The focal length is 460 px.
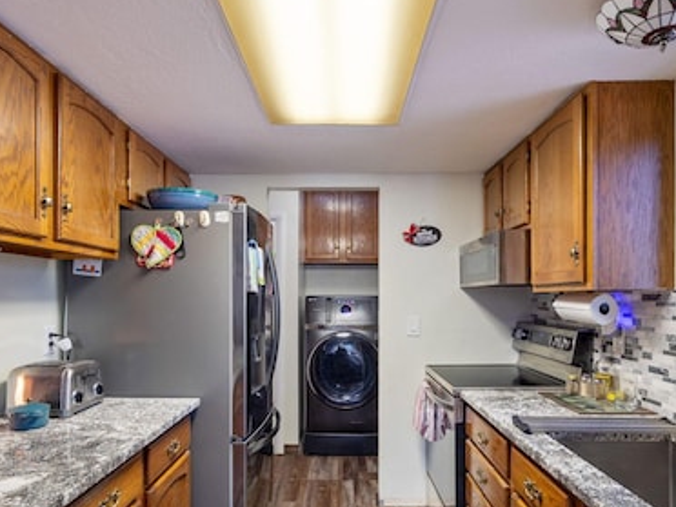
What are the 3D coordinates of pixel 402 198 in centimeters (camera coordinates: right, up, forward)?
(41, 33, 303)

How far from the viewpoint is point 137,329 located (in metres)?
2.01

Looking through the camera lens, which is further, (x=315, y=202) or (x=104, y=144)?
(x=315, y=202)

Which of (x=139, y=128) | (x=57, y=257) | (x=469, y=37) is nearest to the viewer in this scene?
(x=469, y=37)

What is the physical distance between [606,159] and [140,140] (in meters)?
2.05

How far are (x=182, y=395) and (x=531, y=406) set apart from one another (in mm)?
1483

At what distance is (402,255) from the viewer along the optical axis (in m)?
2.98

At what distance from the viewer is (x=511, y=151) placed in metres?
2.57

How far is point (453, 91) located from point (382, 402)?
187 cm

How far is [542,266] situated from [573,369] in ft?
1.82

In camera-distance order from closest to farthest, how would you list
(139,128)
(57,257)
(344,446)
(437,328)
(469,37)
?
(469,37)
(57,257)
(139,128)
(437,328)
(344,446)

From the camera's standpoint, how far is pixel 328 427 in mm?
3739

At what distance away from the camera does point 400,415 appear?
2.84m

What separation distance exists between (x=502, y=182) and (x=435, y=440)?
1506 mm

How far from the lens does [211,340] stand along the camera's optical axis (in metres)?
2.00

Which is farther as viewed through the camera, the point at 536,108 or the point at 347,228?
the point at 347,228

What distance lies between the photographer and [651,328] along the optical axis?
1.82 metres

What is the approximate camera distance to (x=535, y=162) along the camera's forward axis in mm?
2244

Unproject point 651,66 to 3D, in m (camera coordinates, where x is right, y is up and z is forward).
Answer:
(1.08, 0.63, 1.68)

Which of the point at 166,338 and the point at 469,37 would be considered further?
the point at 166,338

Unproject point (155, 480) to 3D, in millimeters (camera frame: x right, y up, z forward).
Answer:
(-651, -815, 1560)

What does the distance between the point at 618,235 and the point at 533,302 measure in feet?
4.14

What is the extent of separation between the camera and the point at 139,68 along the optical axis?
1.67m
